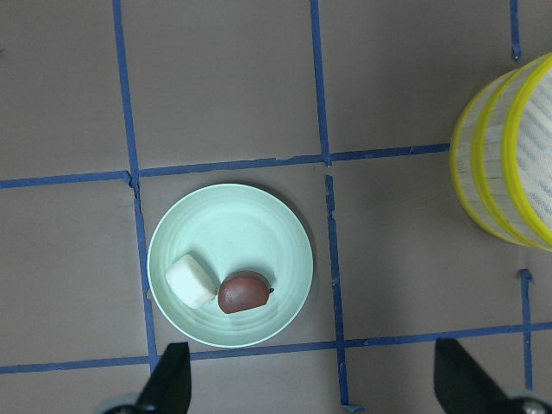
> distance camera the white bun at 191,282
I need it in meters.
0.484m.
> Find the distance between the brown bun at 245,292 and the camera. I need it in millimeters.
471mm.
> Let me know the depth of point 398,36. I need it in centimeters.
49.5cm.
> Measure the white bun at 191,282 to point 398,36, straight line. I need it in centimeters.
39.5cm.
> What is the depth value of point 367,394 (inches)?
20.6in.
